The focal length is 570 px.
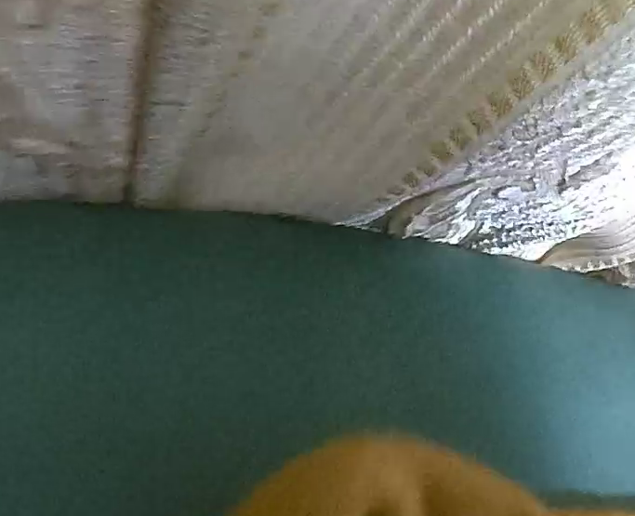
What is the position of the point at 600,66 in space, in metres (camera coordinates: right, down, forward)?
(0.081, -0.060, 0.146)

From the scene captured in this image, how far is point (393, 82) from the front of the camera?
0.489 ft

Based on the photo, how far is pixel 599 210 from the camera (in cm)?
21.9

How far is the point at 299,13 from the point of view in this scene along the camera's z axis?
0.125 m

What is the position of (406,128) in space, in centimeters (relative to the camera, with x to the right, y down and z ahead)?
(2.7, -3.9, 16.7)

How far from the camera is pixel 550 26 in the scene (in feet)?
0.437

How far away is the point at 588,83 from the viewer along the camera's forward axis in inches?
6.00

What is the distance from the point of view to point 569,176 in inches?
7.73

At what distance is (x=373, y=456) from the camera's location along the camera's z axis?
0.118 meters

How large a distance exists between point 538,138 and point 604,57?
0.041 meters

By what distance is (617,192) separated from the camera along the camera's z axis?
0.681 feet

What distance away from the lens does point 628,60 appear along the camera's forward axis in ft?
0.467

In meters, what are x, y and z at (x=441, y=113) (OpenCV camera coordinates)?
(0.037, -0.043, 0.163)
